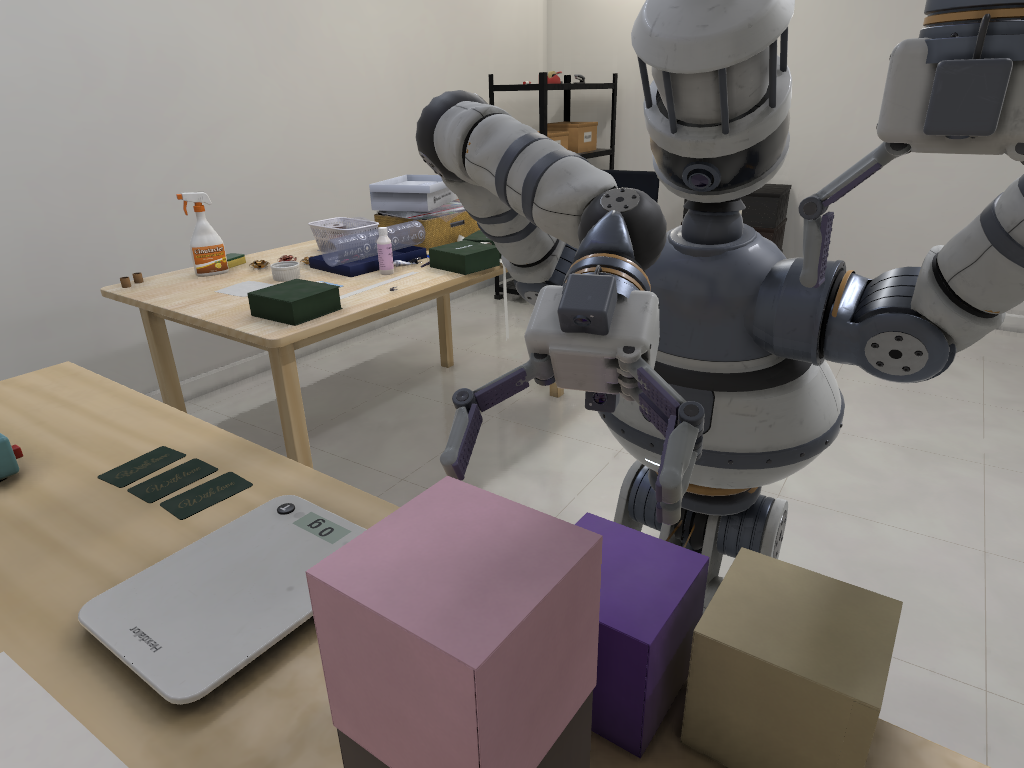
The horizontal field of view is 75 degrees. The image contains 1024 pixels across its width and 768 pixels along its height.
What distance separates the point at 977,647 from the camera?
5.501 ft

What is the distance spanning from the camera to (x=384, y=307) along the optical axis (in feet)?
6.271

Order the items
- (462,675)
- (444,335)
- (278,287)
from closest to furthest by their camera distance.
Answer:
(462,675), (278,287), (444,335)

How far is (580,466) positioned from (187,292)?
1.469m

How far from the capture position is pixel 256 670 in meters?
0.516

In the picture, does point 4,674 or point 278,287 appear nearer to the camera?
point 4,674

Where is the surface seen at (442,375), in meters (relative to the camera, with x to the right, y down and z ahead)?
(-0.350, -0.043, 3.353)

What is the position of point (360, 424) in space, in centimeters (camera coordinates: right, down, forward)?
(-65.5, 17.5, 287.4)

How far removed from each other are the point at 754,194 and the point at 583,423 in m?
2.004

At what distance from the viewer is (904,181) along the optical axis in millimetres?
3837

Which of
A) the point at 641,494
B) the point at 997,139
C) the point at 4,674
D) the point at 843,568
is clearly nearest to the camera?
the point at 997,139

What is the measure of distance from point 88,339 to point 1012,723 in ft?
10.670

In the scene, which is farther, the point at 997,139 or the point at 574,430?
the point at 574,430

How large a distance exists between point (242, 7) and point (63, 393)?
2.618m

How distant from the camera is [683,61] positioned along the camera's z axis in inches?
23.49

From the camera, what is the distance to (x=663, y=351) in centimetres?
82.7

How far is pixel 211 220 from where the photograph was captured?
10.000ft

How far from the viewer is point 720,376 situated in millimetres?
794

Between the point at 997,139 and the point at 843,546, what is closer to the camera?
the point at 997,139

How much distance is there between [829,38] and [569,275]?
4269mm

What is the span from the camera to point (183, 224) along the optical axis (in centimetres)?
294.7

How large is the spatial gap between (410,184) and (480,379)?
1020mm

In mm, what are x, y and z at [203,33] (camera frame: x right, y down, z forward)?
(-1316, -1495, 2836)
